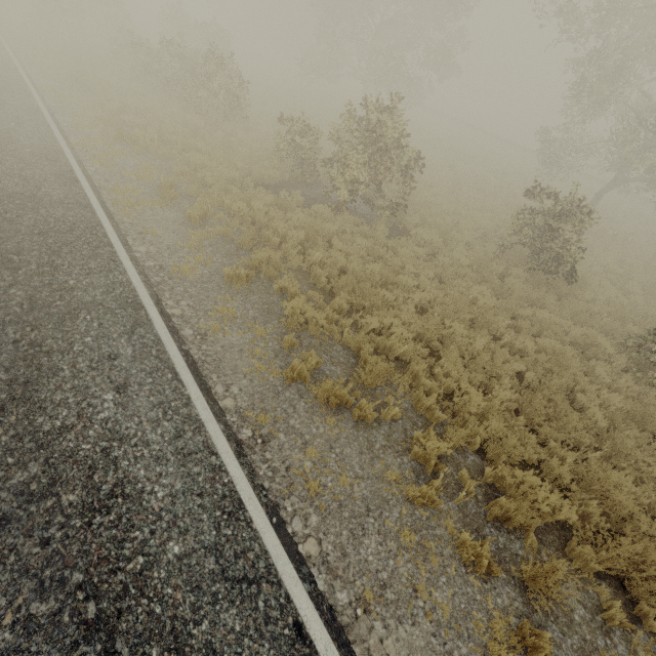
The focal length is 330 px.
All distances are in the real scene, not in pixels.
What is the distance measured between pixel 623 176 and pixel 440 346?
68.4ft

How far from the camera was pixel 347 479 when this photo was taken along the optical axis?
4.65 meters

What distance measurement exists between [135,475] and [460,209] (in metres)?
16.1

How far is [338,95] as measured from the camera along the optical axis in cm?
3281

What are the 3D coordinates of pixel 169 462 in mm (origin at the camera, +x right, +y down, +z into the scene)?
(-2012, 1713, 4168)

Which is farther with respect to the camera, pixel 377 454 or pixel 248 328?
pixel 248 328

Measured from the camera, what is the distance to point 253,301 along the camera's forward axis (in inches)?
283

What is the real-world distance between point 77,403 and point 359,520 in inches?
161

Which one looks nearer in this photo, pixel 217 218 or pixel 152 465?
pixel 152 465

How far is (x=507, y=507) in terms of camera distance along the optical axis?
4762 millimetres

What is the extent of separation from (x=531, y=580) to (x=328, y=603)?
2.70m

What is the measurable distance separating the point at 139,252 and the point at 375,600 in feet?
25.5

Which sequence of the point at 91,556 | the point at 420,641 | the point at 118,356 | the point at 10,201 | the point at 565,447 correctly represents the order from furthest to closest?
the point at 10,201, the point at 565,447, the point at 118,356, the point at 420,641, the point at 91,556

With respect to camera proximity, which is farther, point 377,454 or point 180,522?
point 377,454

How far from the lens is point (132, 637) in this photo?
297 centimetres

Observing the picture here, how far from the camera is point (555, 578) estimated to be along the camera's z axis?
13.0 ft

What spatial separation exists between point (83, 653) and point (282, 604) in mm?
1743

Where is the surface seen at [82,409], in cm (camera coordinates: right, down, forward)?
(-326, 108, 436)

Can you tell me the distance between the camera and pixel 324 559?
3947 millimetres

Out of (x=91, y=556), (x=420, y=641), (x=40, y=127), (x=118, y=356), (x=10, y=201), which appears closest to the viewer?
(x=91, y=556)

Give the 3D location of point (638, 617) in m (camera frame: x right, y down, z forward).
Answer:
(4.19, 3.91, 4.43)

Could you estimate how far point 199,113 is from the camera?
51.5 ft
